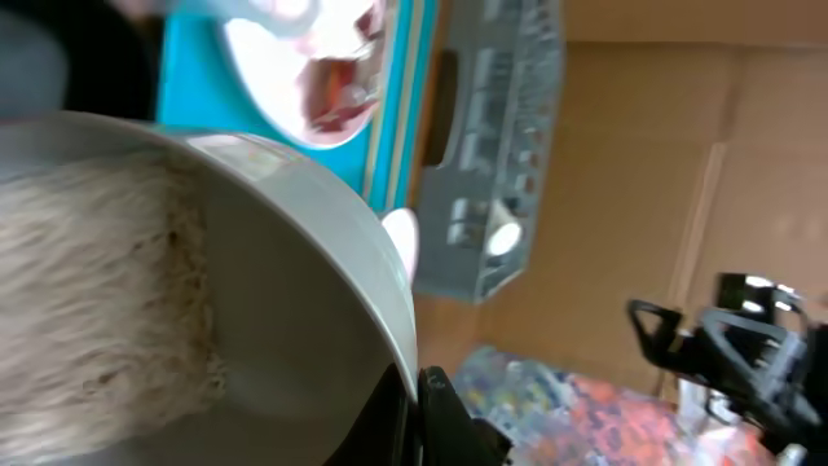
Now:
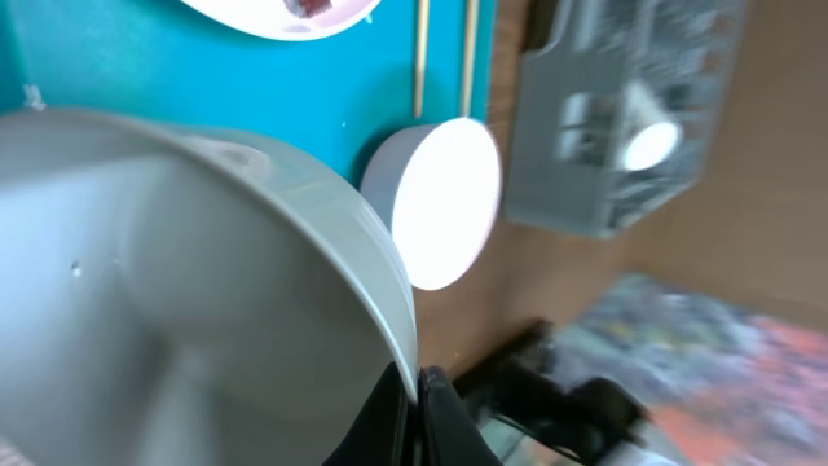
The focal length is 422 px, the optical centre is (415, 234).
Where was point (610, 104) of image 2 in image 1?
[482, 207]
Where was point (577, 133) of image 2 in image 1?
[461, 226]
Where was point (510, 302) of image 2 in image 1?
hidden
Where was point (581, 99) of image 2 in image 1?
[463, 202]
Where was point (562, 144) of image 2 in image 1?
[451, 233]
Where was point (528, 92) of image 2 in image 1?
[426, 194]
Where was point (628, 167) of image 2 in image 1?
[492, 252]
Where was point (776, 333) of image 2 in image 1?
[582, 386]
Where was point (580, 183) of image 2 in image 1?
[463, 261]
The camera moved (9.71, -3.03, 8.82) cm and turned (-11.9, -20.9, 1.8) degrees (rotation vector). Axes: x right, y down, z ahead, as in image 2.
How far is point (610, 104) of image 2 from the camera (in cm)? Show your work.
Match in image 1: (482, 207)
Lens distortion: small
With the camera's turn undone = (482, 207) rotated by (11.9, 20.9, -1.8) degrees = (662, 100)
Disparity in x = 662 - 610 = 52 px
Pixels from centre = 662 - 415 = 247 px
Depth = (focal length · move right - pixels from centre · move ahead) / disparity = (422 · 9.71 - 247 · 8.82) / 52 = (4097.62 - 2178.54) / 52 = 1919.08 / 52 = 36.9 cm
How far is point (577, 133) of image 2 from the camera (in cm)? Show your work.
Match in image 1: (461, 226)
Lens distortion: small
With the camera's turn undone = (461, 226) rotated by (11.9, 20.9, -1.8) degrees = (634, 125)
Disparity in x = 634 - 577 = 57 px
Pixels from centre = 634 - 415 = 219 px
Depth = (focal length · move right - pixels from centre · move ahead) / disparity = (422 · 9.71 - 219 · 8.82) / 57 = (4097.62 - 1931.58) / 57 = 2166.04 / 57 = 38.0 cm
